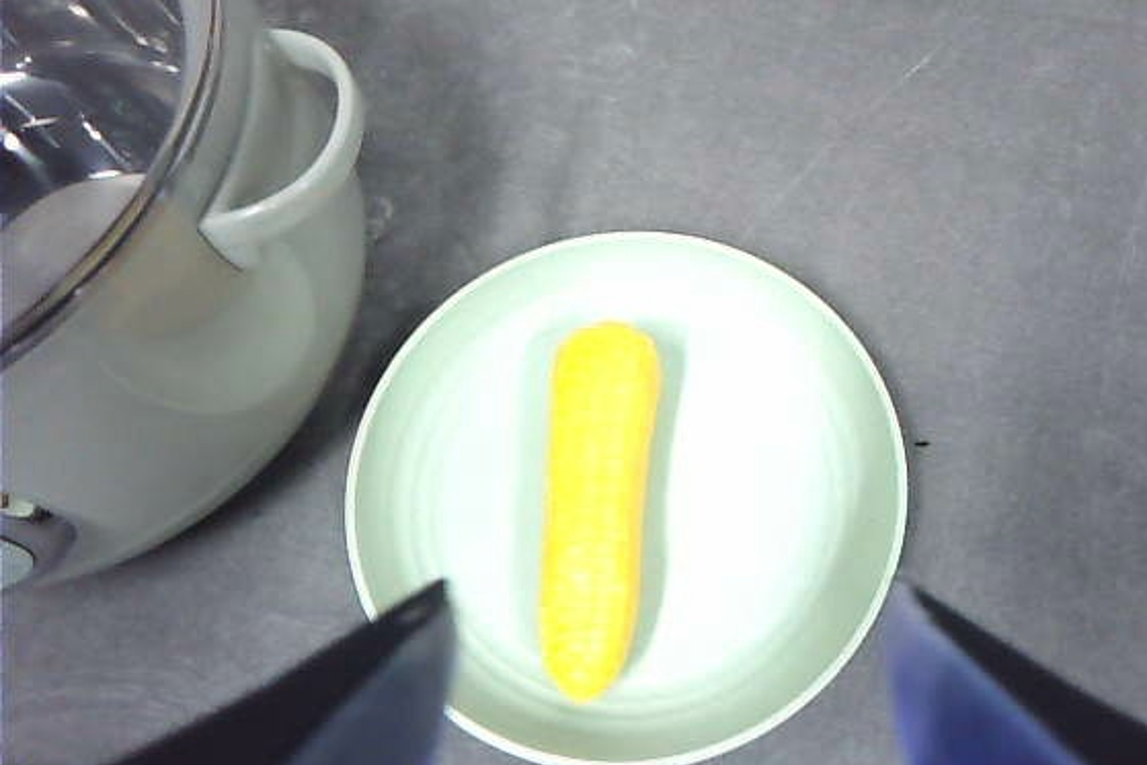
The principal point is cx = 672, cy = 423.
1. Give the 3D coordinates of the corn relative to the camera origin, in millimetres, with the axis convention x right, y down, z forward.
(-23, -21, 330)
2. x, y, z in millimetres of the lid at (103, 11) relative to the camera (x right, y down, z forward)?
(-215, -156, 350)
